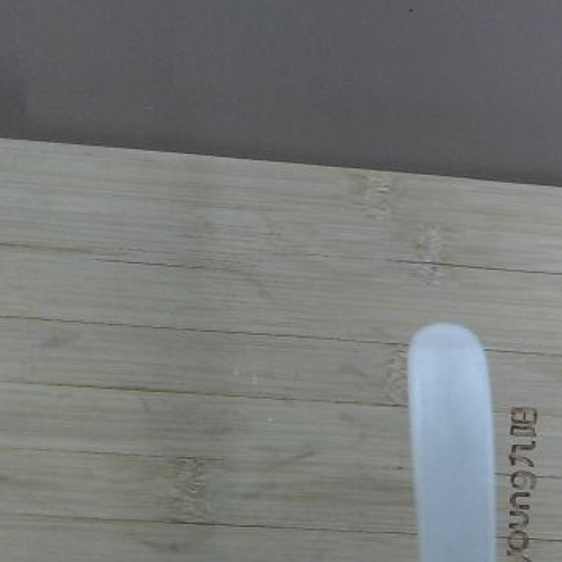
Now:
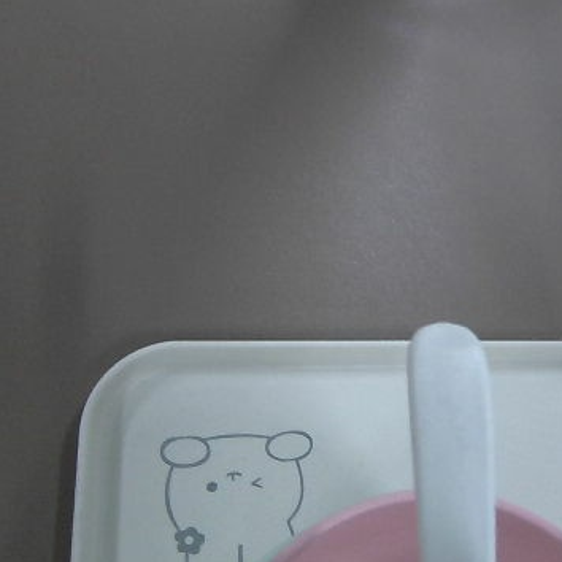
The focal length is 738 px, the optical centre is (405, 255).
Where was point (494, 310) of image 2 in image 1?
out of view
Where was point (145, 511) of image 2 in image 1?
out of view
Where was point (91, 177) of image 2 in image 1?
out of view
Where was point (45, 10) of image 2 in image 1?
out of view
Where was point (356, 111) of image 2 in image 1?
out of view
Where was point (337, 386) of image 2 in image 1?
out of view
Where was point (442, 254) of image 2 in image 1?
out of view
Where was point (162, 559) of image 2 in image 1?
out of view
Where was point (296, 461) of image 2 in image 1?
out of view
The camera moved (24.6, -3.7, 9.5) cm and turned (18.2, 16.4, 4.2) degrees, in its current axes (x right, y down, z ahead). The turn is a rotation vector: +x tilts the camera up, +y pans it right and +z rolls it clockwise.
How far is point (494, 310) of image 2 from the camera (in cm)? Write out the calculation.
Same point in image 1: out of view, so can't triangulate
Depth by eye ≈ 36.8 cm
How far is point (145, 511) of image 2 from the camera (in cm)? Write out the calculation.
Same point in image 1: out of view, so can't triangulate
Depth by eye ≈ 27.3 cm
